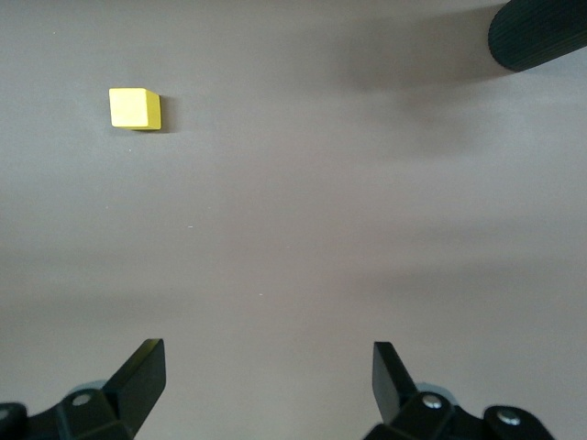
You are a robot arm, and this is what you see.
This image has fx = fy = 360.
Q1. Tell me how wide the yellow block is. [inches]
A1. 2.6 in.

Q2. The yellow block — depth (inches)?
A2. 18.4 in.

